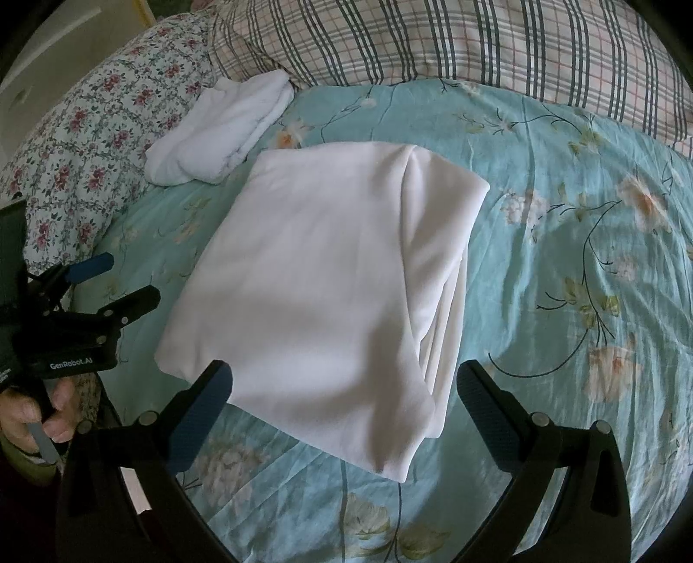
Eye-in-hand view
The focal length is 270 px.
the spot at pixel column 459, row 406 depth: 0.17 m
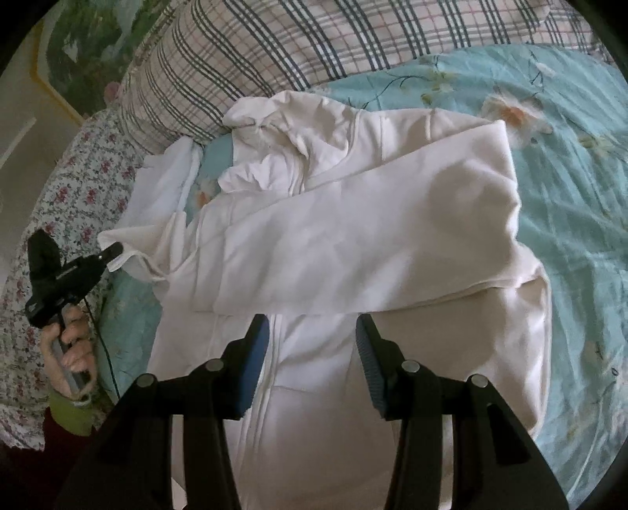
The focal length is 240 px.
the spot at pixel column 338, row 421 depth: 0.16 m
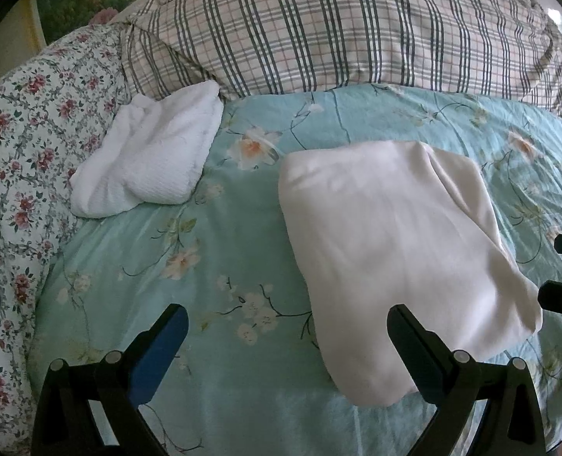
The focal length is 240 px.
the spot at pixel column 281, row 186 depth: 0.28 m
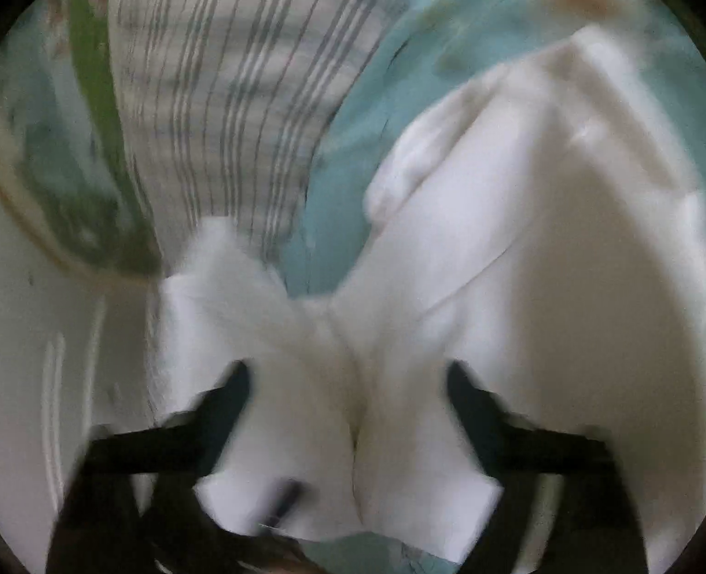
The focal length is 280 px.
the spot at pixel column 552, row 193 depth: 0.11 m
